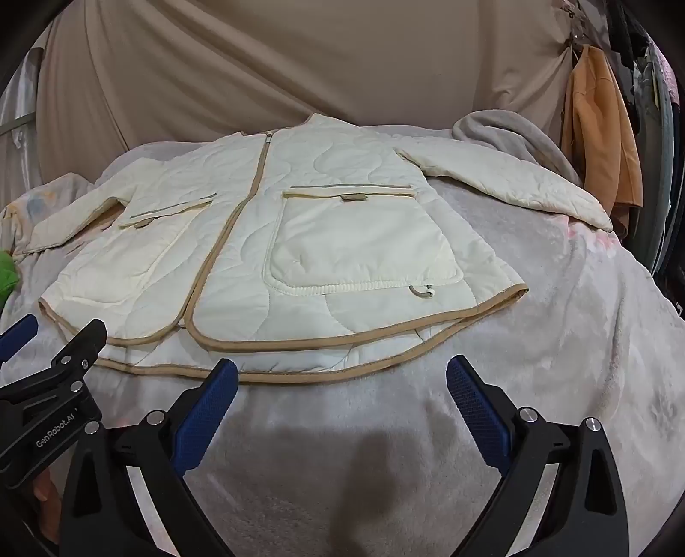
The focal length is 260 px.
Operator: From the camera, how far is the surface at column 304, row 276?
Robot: 7.1 inches
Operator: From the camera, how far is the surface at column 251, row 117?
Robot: 19.9 inches
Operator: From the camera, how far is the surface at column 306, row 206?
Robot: 10.4 inches
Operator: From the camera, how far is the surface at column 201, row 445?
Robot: 2.6 inches
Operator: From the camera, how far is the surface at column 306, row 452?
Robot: 4.5 inches
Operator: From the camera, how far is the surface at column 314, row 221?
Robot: 9.1 inches
